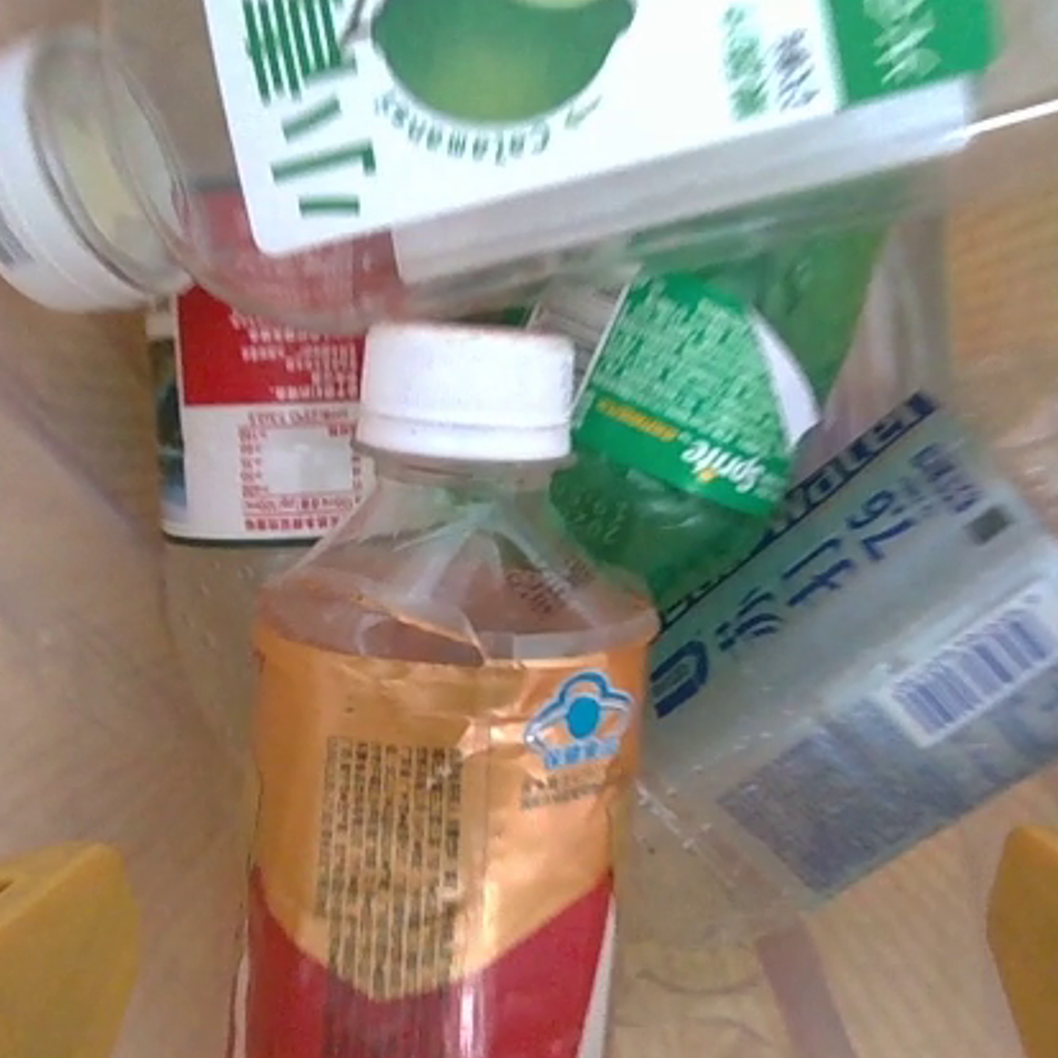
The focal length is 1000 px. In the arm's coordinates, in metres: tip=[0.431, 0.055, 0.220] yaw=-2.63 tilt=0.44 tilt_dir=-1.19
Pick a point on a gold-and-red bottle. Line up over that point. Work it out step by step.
Gold-and-red bottle: at (440, 854)
Spot straight below the gripper: (536, 780)
Offset right in the picture ~ -0.012 m
Offset up in the picture ~ -0.008 m
Picture right, in the arm's axes = (cos(yaw), sin(yaw)) = (cos(-2.63), sin(-2.63)) = (-0.872, -0.490)
Picture up, in the arm's axes = (-sin(yaw), cos(yaw)) = (0.490, -0.872)
Move = offset right * picture right + offset up * picture up = -0.012 * (-0.872, -0.490) + (-0.008) * (0.490, -0.872) = (0.007, 0.013) m
Target = tip + move = (0.431, 0.055) + (0.007, 0.013) = (0.438, 0.068) m
Distance to move = sqrt(0.007**2 + 0.013**2) = 0.015 m
Lined up already (within 0.02 m)? 0.015 < 0.02, so yes
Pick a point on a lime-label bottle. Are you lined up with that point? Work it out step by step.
Lime-label bottle: at (581, 34)
Spot straight below the gripper: (536, 780)
Offset right in the picture ~ 0.004 m
Offset up in the picture ~ 0.089 m
Picture right, in the arm's axes = (cos(yaw), sin(yaw)) = (cos(-2.63), sin(-2.63)) = (-0.872, -0.490)
Picture up, in the arm's axes = (-sin(yaw), cos(yaw)) = (0.490, -0.872)
Move = offset right * picture right + offset up * picture up = 0.004 * (-0.872, -0.490) + 0.089 * (0.490, -0.872) = (0.040, -0.080) m
Target = tip + move = (0.431, 0.055) + (0.040, -0.080) = (0.471, -0.025) m
Distance to move = sqrt(0.040**2 + (-0.080)**2) = 0.089 m
Lined up (within 0.02 m)? 0.089 >= 0.02, so no
